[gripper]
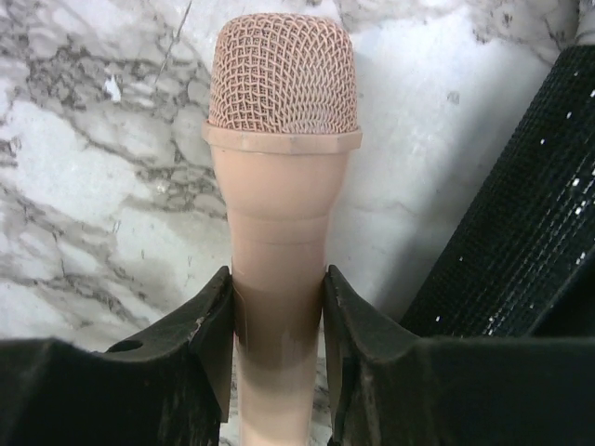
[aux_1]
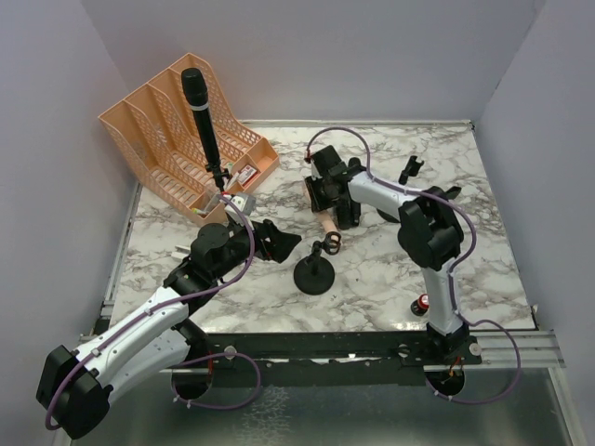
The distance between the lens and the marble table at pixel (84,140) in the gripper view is 14.8 cm.
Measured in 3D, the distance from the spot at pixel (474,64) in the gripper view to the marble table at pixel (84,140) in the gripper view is 15.4 cm.
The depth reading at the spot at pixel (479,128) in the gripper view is 13.6 cm.
